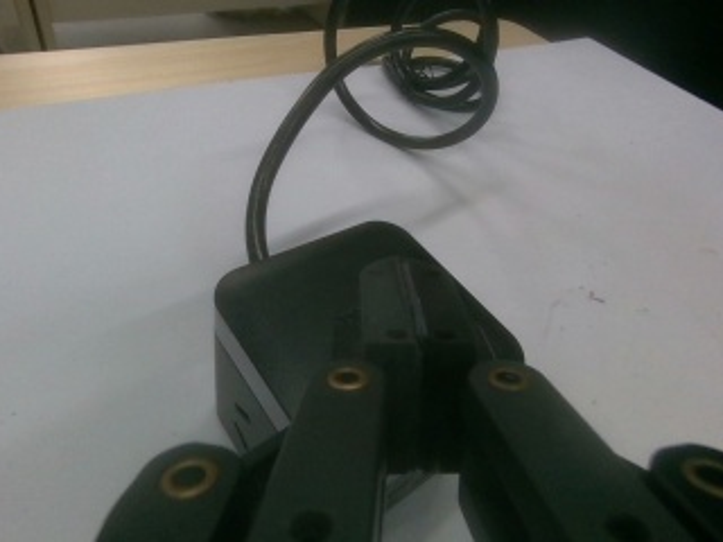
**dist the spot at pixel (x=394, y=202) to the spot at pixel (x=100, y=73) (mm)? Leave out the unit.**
211

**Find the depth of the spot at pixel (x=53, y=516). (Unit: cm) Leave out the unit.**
12.4

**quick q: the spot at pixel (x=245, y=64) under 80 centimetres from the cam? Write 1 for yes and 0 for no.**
1

